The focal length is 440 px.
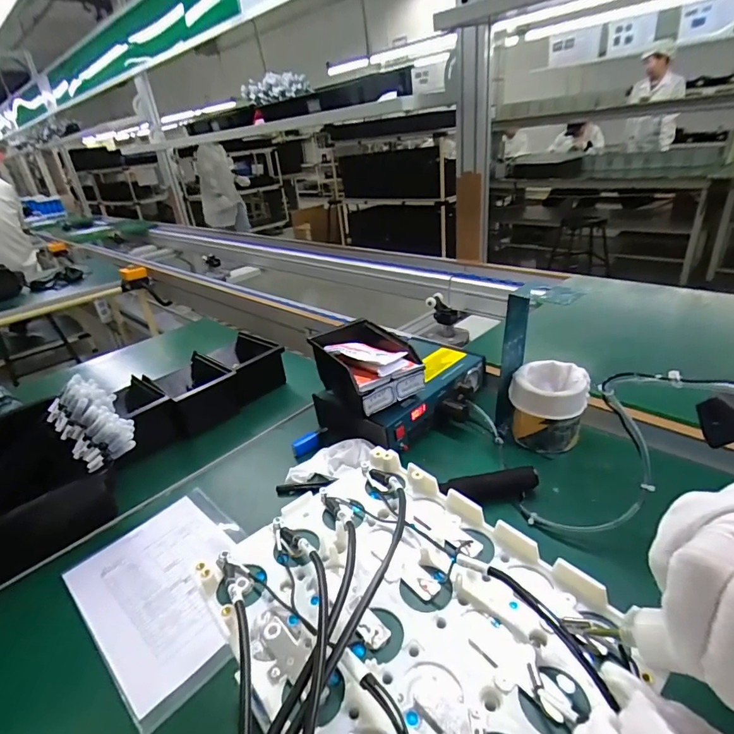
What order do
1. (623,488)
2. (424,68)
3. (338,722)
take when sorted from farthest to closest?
1. (424,68)
2. (623,488)
3. (338,722)

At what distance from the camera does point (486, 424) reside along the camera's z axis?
0.64 metres

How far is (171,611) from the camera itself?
445 mm

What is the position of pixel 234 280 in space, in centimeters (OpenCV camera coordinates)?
(-58.8, -38.6, 194.5)

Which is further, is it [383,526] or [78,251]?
[78,251]

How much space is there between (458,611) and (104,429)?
0.47 metres

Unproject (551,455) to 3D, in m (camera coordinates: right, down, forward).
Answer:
(0.243, 0.116, 0.575)

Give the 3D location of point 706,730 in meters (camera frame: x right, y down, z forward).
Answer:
(0.146, 0.156, 0.188)

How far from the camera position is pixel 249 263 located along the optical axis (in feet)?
6.25

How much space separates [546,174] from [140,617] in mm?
2450

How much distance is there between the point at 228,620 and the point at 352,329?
1.661 feet

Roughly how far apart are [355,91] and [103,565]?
1054 mm

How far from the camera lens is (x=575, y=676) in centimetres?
22.3

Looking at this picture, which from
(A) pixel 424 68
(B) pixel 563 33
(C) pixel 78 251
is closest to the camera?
(B) pixel 563 33

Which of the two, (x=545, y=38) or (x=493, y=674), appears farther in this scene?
(x=545, y=38)

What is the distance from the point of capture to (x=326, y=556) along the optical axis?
0.31 meters

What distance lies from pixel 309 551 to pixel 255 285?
1796mm

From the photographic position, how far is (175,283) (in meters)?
1.51

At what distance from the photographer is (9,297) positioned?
5.209 feet

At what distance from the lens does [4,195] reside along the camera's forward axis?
2.15m

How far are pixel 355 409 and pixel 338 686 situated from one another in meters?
0.40

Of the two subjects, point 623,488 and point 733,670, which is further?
point 623,488

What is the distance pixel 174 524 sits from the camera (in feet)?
1.79
